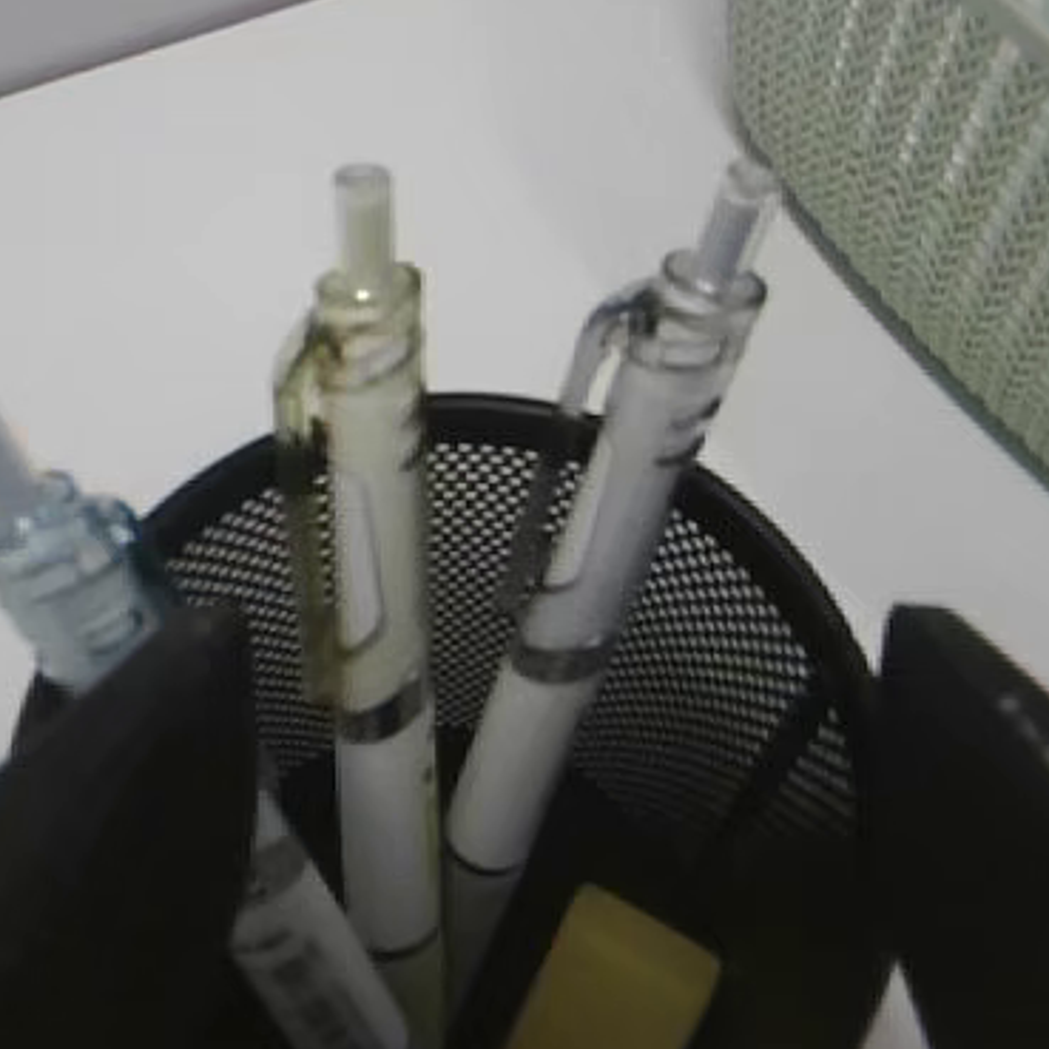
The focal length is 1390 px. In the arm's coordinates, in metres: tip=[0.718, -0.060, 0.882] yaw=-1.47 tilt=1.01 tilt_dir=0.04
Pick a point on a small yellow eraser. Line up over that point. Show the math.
Small yellow eraser: at (626, 956)
Going straight down, the gripper lands at: (504, 928)
Offset right in the picture ~ 0.016 m
Offset up in the picture ~ -0.001 m
Picture right, in the arm's axes = (cos(yaw), sin(yaw)) = (cos(-1.47), sin(-1.47)) = (0.101, -0.995)
Picture up, in the arm's axes = (-sin(yaw), cos(yaw)) = (0.995, 0.101)
Move = offset right * picture right + offset up * picture up = 0.016 * (0.101, -0.995) + (-0.001) * (0.995, 0.101) = (0.001, -0.016) m
New position = tip + move = (0.718, -0.060) + (0.001, -0.016) = (0.719, -0.076) m
Length of the move = sqrt(0.001**2 + (-0.016)**2) = 0.016 m
Lined up before the move (within 0.02 m)? 0.016 < 0.02, so yes
